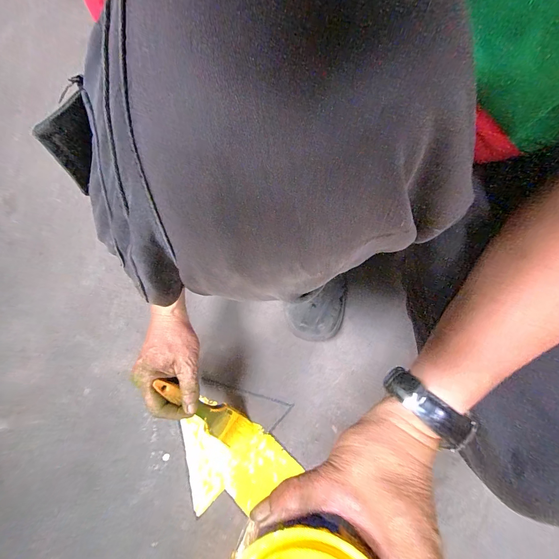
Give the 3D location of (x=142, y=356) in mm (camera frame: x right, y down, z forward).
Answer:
(-162, 91, 333)

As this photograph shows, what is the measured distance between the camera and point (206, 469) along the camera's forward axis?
16.10 inches

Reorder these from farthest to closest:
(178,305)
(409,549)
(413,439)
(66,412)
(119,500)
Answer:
(66,412) > (119,500) > (178,305) > (413,439) > (409,549)

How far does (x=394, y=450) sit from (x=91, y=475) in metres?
0.465

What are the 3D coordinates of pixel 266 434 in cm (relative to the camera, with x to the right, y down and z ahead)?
(-1.9, 23.1, 42.0)

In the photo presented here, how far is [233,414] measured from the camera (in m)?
0.409

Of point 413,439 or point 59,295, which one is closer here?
point 413,439

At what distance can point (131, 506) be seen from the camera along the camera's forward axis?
15.76 inches

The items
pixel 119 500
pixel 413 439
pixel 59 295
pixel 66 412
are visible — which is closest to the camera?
pixel 413 439

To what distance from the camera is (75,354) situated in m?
0.473

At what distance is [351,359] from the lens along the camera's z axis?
45.6cm

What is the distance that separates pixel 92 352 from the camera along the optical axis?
0.473 meters

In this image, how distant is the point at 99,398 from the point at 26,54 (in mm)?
1028

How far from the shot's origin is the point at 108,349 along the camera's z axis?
0.473 meters

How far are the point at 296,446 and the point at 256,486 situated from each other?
7.5 cm

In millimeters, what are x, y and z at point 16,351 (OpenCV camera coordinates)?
(-449, 123, 480)

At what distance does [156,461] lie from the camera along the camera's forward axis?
0.416 m

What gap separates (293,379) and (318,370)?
1.69 inches

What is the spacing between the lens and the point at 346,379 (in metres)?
0.446

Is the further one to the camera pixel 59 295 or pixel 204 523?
pixel 59 295

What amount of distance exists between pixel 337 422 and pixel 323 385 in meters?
0.055

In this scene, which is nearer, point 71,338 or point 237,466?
point 237,466

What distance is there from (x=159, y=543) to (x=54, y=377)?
297 mm
